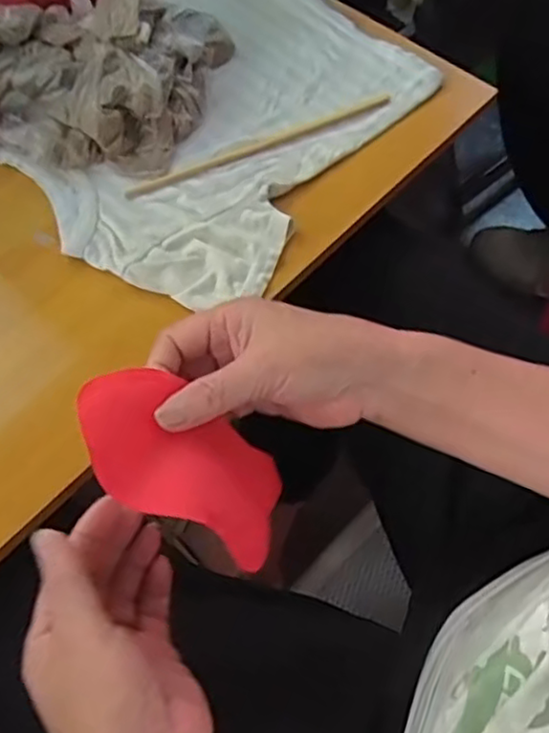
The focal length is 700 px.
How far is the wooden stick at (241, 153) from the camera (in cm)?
53.0
